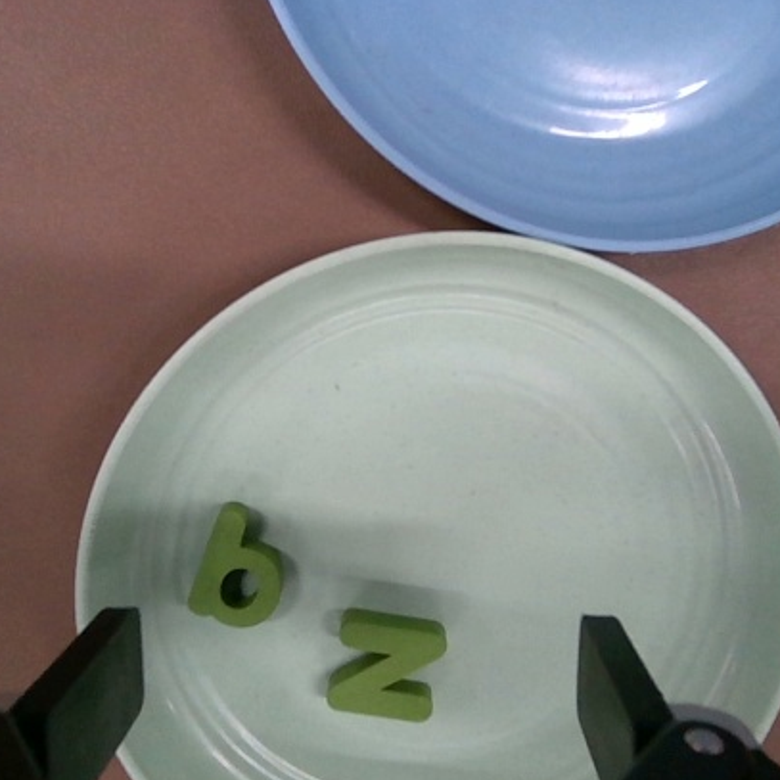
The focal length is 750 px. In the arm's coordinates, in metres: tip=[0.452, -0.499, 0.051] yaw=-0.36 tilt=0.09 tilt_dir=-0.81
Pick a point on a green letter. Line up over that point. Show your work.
Green letter: pixel (370, 685)
Going straight down, the gripper lands at: (358, 558)
Gap right in the image ≈ 0.002 m
Gap up in the image ≈ -0.036 m
Image right, in the arm's axes = (cos(yaw), sin(yaw)) = (cos(-0.36), sin(-0.36)) = (0.936, -0.352)
Image up, in the arm's axes = (-sin(yaw), cos(yaw)) = (0.352, 0.936)
Move = gap right · image right + gap up · image up = 0.002 · (0.936, -0.352) + (-0.036) · (0.352, 0.936) = (-0.011, -0.034) m
Goal = tip + move = (0.452, -0.499) + (-0.011, -0.034) = (0.441, -0.533) m
Length of the move = √((-0.011)² + (-0.034)²) = 0.036 m
Lined up already (within 0.02 m)? 0.036 ≥ 0.02, so no
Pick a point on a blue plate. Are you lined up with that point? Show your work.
Blue plate: pixel (591, 106)
Going straight down, the gripper lands at: (358, 558)
Gap right in the image ≈ 0.068 m
Gap up in the image ≈ 0.127 m
Image right, in the arm's axes = (cos(yaw), sin(yaw)) = (cos(-0.36), sin(-0.36)) = (0.936, -0.352)
Image up, in the arm's axes = (-sin(yaw), cos(yaw)) = (0.352, 0.936)
Move = gap right · image right + gap up · image up = 0.068 · (0.936, -0.352) + 0.127 · (0.352, 0.936) = (0.108, 0.095) m
Goal = tip + move = (0.452, -0.499) + (0.108, 0.095) = (0.560, -0.404) m
Length of the move = √(0.108² + 0.095²) = 0.144 m
Lined up (within 0.02 m)? 0.144 ≥ 0.02, so no
